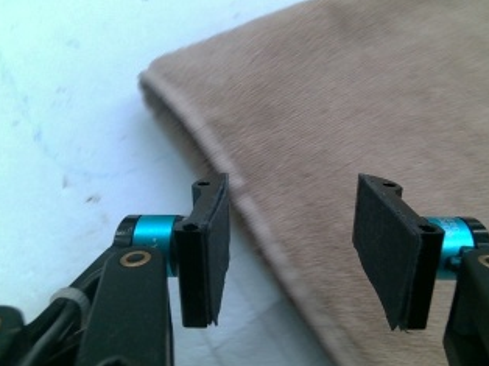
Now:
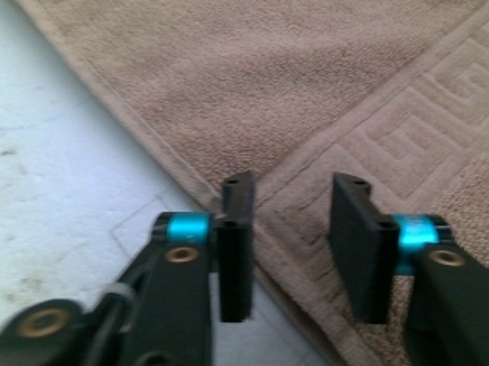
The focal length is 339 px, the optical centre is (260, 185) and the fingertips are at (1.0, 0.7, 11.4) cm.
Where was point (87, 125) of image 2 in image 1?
[165, 181]
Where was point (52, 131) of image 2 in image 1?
[133, 182]
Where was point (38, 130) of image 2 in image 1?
[120, 179]
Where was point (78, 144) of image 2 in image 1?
[156, 199]
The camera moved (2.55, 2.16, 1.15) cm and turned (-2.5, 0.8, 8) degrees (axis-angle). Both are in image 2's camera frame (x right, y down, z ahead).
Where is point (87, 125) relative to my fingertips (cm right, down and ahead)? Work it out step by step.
Match in image 1: (165, 181)
Lens distortion: small
With the camera's turn undone = (165, 181) rotated by (2.5, -0.8, -8) degrees = (159, 180)
Parallax in x = 159 - 87 = 72 px
Pixels from centre = 159 - 260 = -101 px
Depth = (focal length * move right - pixels from centre * move ahead) / parallax = (339 * 2.55 - (-101) * 1.15) / 72 = (864.45 - (-116.15)) / 72 = 980.6 / 72 = 13.6 cm
Right of the camera = (x - centre x) * depth / focal length = (87 - 260) * 13.6 / 339 = -6.9 cm
Down from the camera = (y - centre y) * depth / focal length = (125 - 185) * 13.6 / 339 = -2.4 cm
From the fingertips = (right, down, depth) - fingertips = (-6.9, -2.4, 13.6) - (1.0, 0.7, 11.4) = (-7.9, -3.1, 2.2) cm
Is that point where the fingertips would close? no
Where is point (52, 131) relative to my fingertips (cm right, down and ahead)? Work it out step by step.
Match in image 1: (133, 182)
Lens distortion: small
With the camera's turn undone = (133, 182) rotated by (2.5, -0.8, -8) degrees = (127, 185)
Parallax in x = 127 - 52 = 75 px
Pixels from centre = 127 - 260 = -133 px
Depth = (focal length * move right - pixels from centre * move ahead) / parallax = (339 * 2.55 - (-133) * 1.15) / 75 = (864.45 - (-152.95)) / 75 = 1017.4 / 75 = 13.6 cm
Right of the camera = (x - centre x) * depth / focal length = (52 - 260) * 13.6 / 339 = -8.3 cm
Down from the camera = (y - centre y) * depth / focal length = (131 - 185) * 13.6 / 339 = -2.2 cm
From the fingertips = (right, down, depth) - fingertips = (-8.3, -2.2, 13.6) - (1.0, 0.7, 11.4) = (-9.3, -2.9, 2.2) cm
Is that point where the fingertips would close? no
